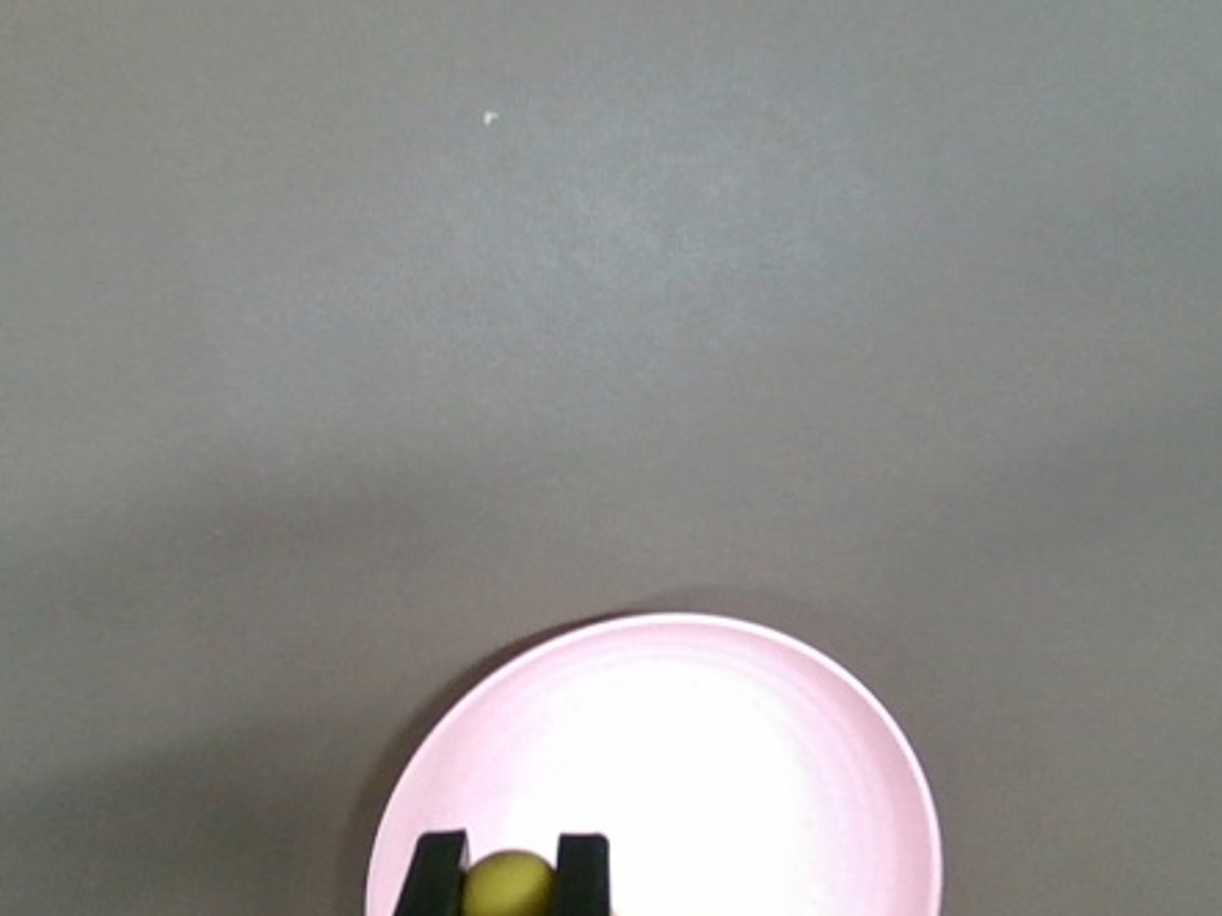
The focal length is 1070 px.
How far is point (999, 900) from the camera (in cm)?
39.4
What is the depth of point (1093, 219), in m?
0.37
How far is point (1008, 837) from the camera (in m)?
0.39
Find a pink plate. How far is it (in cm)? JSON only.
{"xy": [757, 793], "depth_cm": 37.0}
